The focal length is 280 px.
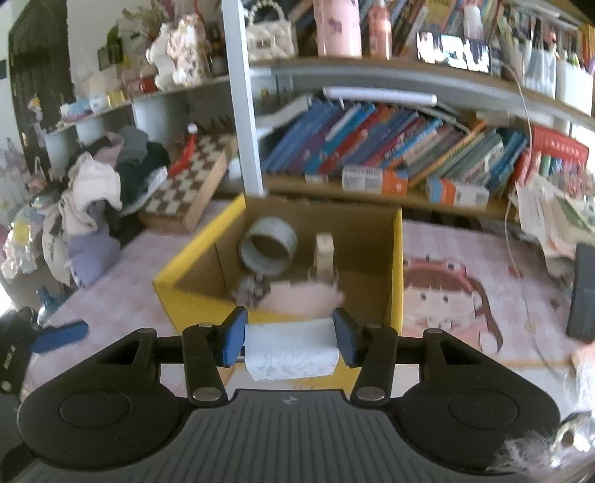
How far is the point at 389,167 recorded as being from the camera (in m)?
0.59

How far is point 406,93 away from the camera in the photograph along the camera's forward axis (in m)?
0.41

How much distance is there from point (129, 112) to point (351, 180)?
1.01m

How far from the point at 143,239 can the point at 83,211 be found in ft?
0.53

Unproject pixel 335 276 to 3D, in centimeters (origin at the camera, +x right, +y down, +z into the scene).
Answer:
(6.5, 4.1, 38.0)

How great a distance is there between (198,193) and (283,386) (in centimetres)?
43.2

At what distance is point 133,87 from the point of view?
2.121 feet

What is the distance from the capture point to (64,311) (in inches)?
14.83

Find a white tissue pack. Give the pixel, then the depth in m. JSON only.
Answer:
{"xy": [291, 351], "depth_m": 0.125}

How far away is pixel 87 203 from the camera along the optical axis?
1.494ft

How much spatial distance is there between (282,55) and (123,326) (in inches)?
22.50

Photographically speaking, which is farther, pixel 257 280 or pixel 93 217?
pixel 93 217

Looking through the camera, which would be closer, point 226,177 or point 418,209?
point 418,209

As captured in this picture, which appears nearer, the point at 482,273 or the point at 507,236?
the point at 482,273

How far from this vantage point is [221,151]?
61.4 cm

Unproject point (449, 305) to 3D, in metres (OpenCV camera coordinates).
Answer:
(0.235, 0.085, 0.353)

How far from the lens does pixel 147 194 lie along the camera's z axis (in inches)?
23.23

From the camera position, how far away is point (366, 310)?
367 millimetres
